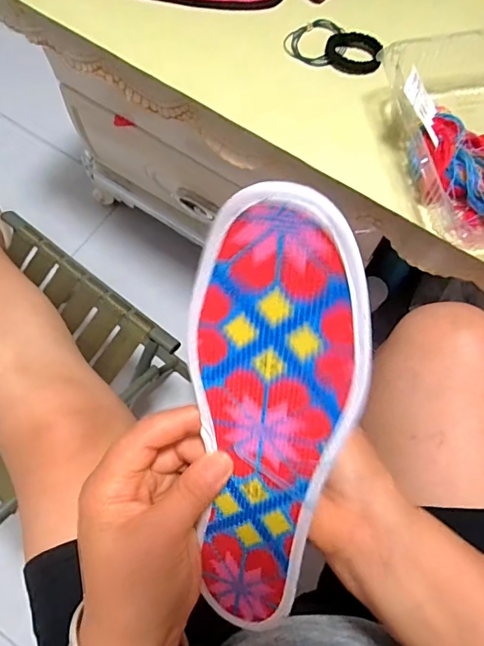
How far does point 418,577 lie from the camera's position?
9.64 inches

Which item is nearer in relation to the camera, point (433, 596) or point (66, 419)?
point (433, 596)

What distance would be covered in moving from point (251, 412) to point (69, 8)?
0.522 meters

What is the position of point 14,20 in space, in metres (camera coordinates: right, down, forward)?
(-0.292, -0.388, 0.571)

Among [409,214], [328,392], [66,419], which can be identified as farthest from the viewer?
[66,419]

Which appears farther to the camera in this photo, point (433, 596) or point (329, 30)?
point (329, 30)

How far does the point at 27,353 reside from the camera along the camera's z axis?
538mm

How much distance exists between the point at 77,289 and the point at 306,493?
1.748 ft

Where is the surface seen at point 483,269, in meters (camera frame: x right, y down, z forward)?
(0.231, -0.051, 0.425)

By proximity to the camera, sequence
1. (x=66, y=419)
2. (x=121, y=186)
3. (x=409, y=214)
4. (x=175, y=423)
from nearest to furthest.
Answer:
(x=175, y=423) < (x=409, y=214) < (x=66, y=419) < (x=121, y=186)

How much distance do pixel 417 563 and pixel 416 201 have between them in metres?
0.323

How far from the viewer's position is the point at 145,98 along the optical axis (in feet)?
1.770

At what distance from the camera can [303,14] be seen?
512 millimetres

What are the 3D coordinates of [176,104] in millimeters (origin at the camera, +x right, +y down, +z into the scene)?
(-75, -250, 510)

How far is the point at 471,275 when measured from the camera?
0.444 metres

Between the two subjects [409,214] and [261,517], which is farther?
[409,214]

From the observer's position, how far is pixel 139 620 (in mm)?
212

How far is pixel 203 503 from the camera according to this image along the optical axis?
236 millimetres

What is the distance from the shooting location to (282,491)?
236mm

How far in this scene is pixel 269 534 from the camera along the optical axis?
0.809 feet

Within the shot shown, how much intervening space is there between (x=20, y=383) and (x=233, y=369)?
37.8 centimetres

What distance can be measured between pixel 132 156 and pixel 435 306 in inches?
22.17

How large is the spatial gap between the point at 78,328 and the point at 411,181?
0.481m
